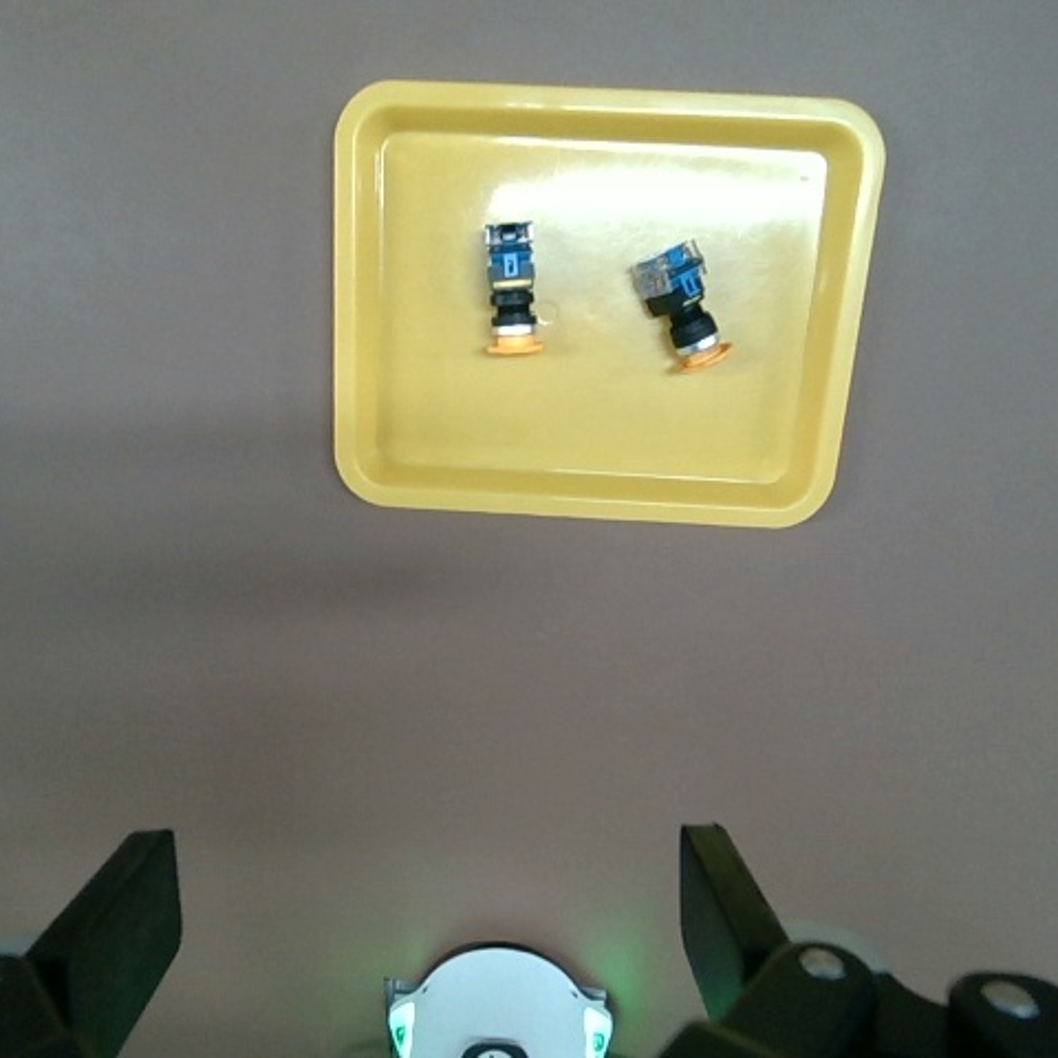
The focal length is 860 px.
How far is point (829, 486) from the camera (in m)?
0.563
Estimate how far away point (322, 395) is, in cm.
58.6
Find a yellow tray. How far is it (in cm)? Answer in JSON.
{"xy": [585, 428], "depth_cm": 58.5}
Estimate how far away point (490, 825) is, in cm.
67.4
